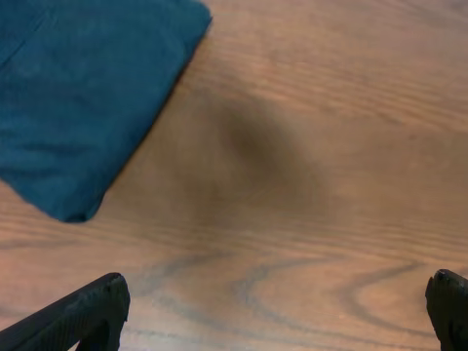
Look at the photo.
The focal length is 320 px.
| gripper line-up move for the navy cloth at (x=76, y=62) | 22cm left; 3cm up |
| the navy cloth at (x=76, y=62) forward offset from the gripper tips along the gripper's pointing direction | 28cm |
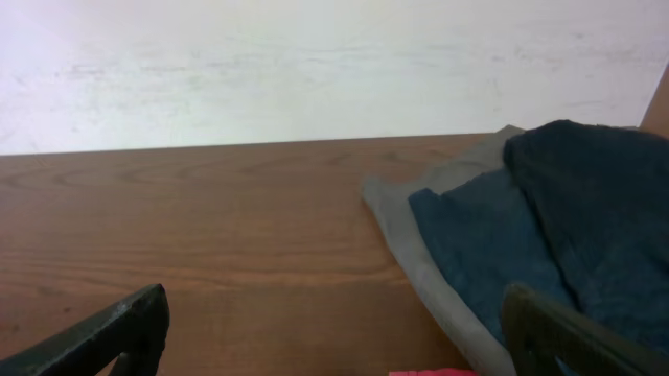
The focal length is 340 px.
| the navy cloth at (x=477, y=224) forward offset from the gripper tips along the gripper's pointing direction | 22cm |
